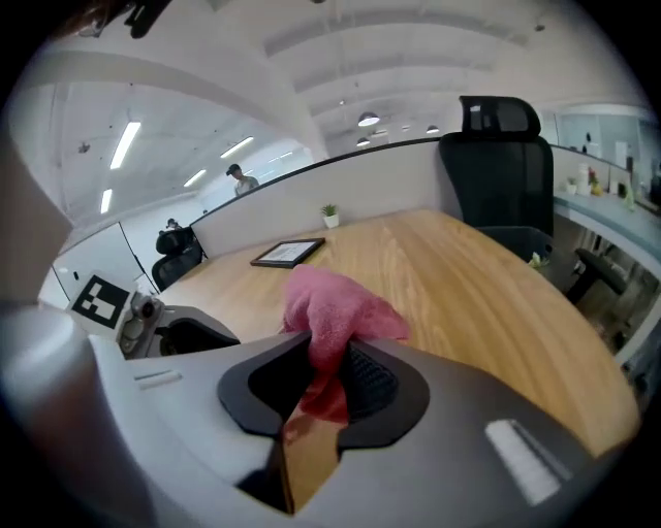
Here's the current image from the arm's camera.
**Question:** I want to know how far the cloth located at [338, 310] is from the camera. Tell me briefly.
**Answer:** Depth: 10cm.

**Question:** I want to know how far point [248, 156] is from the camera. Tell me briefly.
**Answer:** Depth: 430cm.

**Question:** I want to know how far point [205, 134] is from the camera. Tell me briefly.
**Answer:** Depth: 294cm.

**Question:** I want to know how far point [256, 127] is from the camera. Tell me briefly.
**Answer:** Depth: 330cm.

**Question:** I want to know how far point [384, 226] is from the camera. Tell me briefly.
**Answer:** Depth: 46cm.

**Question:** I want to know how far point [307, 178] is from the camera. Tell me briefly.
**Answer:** Depth: 56cm.

